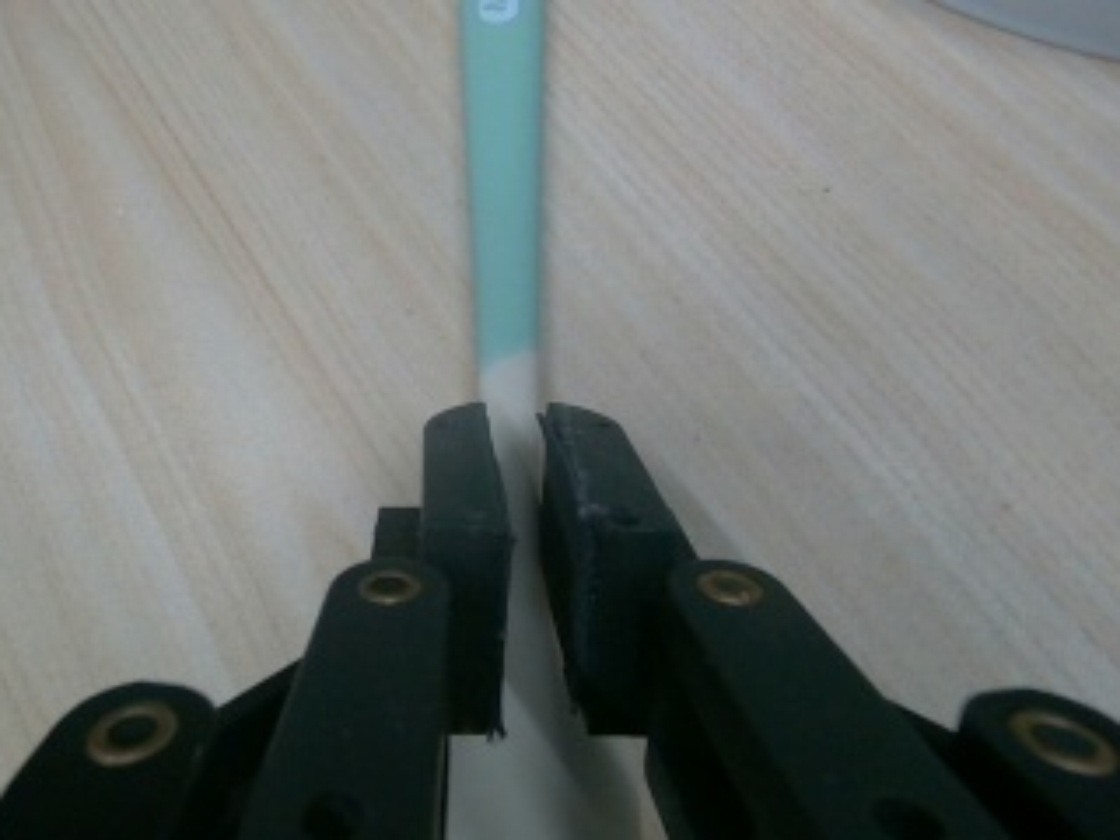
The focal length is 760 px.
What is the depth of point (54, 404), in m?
0.13
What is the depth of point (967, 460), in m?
0.11
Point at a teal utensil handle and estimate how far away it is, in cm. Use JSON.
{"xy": [509, 320], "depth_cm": 12.2}
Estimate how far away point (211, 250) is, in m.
0.14
